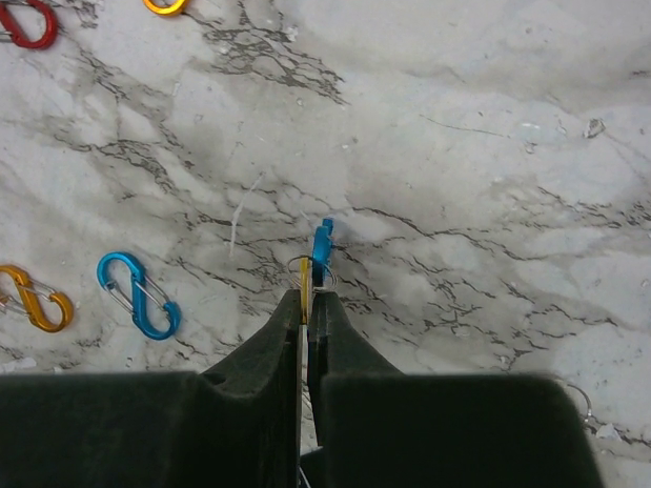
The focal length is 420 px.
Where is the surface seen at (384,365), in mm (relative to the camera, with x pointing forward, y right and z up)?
(81, 12, -24)

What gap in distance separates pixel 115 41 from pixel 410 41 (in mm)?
136

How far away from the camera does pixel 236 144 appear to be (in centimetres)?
19.0

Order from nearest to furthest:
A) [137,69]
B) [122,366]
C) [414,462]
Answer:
1. [414,462]
2. [137,69]
3. [122,366]

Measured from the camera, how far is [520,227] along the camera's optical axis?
0.17 m

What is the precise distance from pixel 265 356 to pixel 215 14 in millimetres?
162

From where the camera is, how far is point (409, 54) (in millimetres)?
172

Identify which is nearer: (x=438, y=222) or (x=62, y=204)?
(x=438, y=222)

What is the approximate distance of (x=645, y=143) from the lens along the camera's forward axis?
0.532 feet

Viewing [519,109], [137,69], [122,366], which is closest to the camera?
[519,109]

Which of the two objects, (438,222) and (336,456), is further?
(438,222)

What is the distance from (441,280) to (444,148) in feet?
0.19

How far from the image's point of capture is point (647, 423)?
7.02 inches

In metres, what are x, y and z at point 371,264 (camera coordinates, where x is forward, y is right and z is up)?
(0.188, 0.021, -0.009)

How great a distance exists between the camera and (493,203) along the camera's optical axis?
0.575ft

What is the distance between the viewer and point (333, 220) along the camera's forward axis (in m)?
0.19

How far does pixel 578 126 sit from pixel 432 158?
0.193 ft

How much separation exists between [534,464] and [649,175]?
182 mm

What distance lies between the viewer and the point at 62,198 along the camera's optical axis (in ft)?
0.69

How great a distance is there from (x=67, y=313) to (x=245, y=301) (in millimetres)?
97

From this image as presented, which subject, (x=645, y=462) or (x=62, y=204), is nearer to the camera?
(x=645, y=462)

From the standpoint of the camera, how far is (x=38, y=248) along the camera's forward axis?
217 mm

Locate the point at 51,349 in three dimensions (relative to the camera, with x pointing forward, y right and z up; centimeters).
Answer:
(22.6, -15.1, -5.8)
